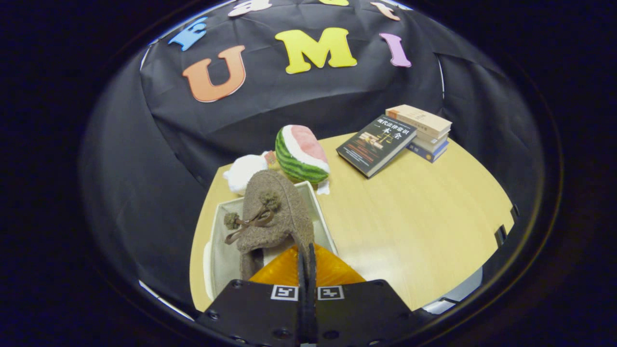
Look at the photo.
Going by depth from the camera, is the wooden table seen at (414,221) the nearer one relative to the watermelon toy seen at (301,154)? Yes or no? Yes.
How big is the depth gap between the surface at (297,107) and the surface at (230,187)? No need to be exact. 8 inches.
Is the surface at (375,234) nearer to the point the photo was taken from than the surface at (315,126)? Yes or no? Yes.
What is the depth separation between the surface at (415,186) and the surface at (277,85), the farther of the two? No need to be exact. 7 inches.
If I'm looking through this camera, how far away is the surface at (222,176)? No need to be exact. 26 inches.
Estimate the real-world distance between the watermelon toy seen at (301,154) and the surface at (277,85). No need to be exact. 17 inches.
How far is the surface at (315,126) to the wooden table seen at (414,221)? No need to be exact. 25 inches.
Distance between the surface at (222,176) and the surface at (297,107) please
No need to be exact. 20 inches.
